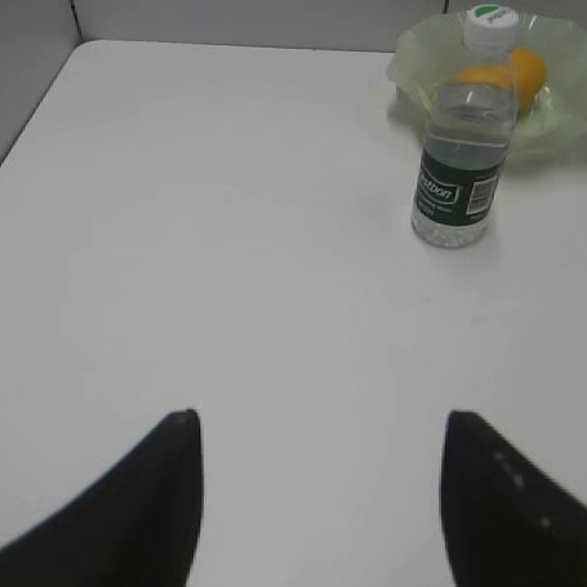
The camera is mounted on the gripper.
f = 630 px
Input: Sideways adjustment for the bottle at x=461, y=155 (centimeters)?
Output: right: 10.0 cm
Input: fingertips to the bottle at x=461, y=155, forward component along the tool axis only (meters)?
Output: 0.335 m
